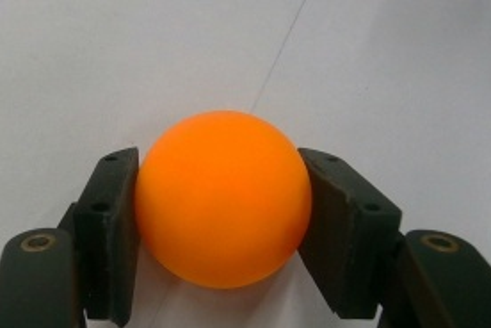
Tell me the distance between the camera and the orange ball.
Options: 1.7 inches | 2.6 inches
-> 2.6 inches
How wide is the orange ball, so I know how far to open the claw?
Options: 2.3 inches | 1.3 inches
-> 1.3 inches
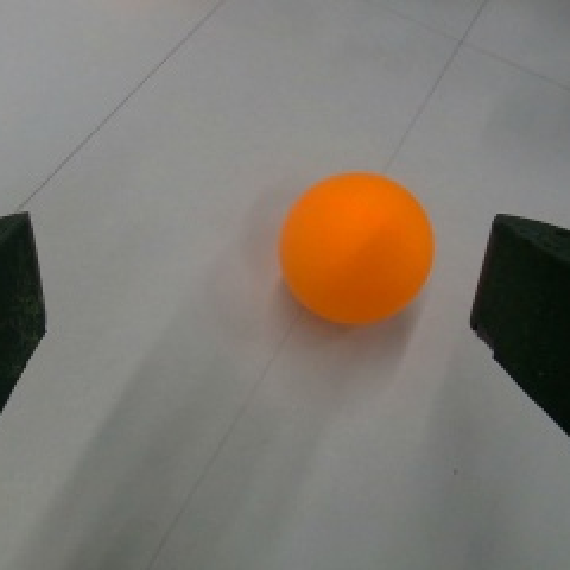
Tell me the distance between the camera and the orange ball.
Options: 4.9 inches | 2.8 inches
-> 4.9 inches
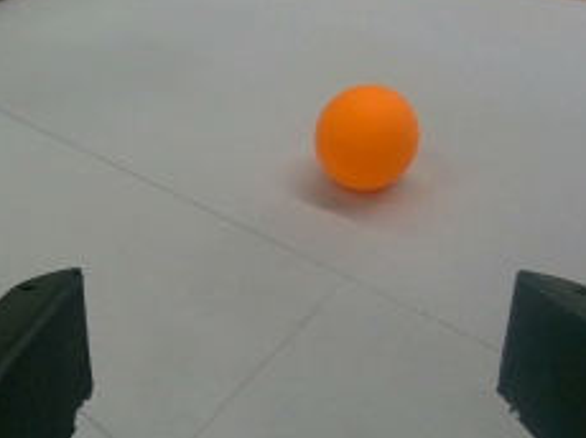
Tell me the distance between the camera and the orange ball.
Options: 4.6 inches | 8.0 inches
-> 8.0 inches
